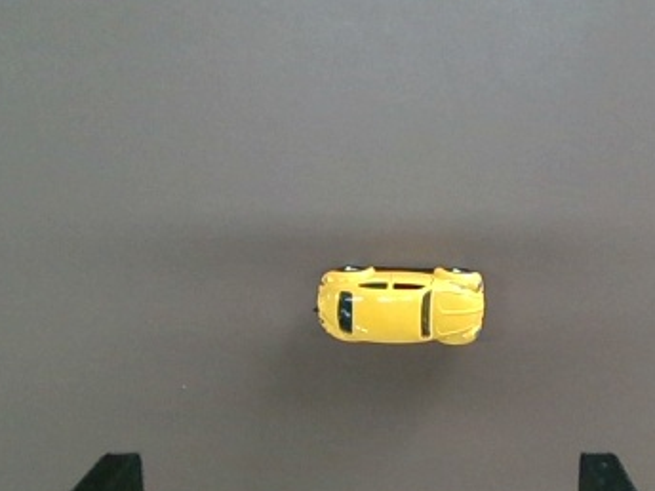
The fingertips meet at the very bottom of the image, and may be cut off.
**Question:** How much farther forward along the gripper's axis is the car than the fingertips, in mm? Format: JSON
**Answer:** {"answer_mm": 280}

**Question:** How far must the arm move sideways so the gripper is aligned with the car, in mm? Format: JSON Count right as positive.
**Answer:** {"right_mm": 4}

